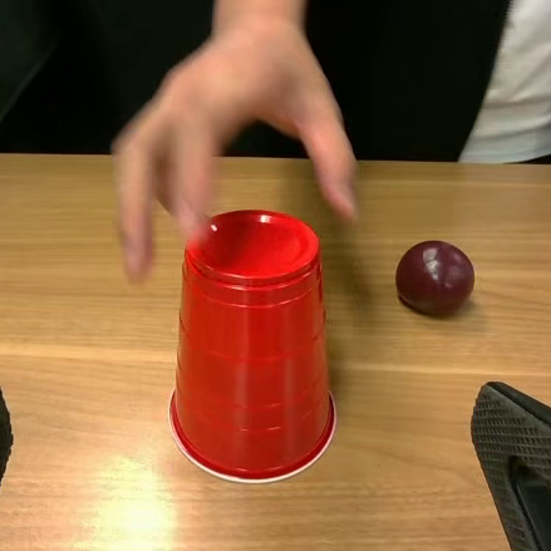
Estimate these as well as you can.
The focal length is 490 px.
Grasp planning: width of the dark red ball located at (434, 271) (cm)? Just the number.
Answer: 5.1
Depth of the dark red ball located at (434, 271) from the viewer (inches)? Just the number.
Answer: 13.1
